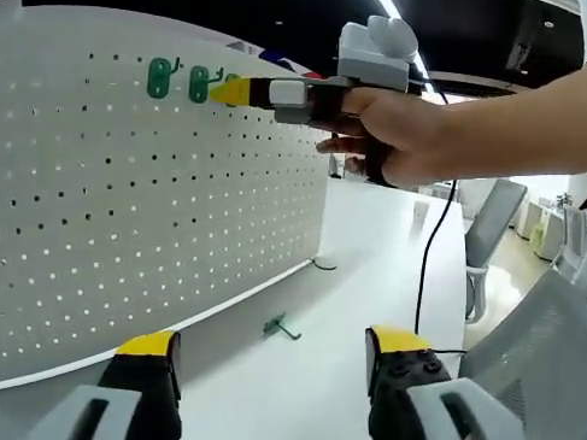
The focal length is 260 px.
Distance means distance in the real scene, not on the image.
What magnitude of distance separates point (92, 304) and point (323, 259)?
1.567 feet

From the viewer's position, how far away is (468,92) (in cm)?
422.9

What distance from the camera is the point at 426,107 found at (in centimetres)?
16.5

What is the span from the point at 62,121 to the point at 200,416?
30.9 cm

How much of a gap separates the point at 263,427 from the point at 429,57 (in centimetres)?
514.3

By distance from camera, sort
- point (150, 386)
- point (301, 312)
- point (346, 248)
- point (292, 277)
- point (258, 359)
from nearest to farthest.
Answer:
1. point (150, 386)
2. point (258, 359)
3. point (301, 312)
4. point (292, 277)
5. point (346, 248)

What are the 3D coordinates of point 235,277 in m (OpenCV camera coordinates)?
(-0.088, 0.090, 0.381)

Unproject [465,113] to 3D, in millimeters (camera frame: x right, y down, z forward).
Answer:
(135, -79, 151)

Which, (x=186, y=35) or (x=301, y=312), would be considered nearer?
(x=186, y=35)

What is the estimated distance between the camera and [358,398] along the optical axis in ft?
0.754

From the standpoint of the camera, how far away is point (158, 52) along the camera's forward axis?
0.635ft

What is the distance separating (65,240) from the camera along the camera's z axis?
0.168m

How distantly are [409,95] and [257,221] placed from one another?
0.925 feet

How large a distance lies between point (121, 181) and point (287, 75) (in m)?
0.295

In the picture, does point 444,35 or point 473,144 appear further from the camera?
point 444,35

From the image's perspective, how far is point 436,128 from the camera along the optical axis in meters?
0.161

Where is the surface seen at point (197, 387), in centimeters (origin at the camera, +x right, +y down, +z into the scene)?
(-10.1, 18.7, 22.3)

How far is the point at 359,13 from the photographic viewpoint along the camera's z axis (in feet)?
8.034

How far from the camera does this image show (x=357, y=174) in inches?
10.29

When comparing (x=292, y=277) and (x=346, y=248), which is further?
(x=346, y=248)

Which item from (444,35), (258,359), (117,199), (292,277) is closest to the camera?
(117,199)

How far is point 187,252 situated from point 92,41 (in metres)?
0.267

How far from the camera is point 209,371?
0.248 meters
